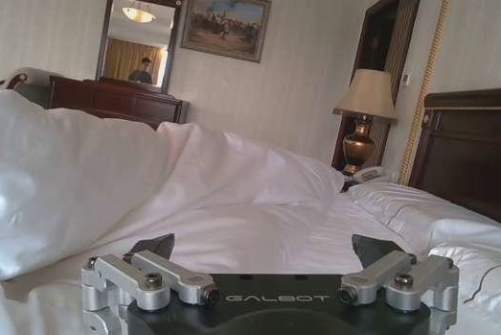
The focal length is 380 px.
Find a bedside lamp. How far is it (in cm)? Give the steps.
Location: (367, 99)
Endpoints: (358, 69), (370, 155)
Apparent size = √((370 - 358)² + (155 - 69)²) = 87 px
Physical size ≈ 58.2 cm
Depth = focal length · physical size / apparent size = 380 · 58.2 / 87 = 254.2 cm
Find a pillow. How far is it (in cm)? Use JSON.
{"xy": [38, 180], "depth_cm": 32.0}
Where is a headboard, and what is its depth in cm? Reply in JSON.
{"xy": [486, 157], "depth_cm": 154.9}
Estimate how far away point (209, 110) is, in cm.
376.3
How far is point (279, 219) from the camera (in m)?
0.78
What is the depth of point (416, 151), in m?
2.17
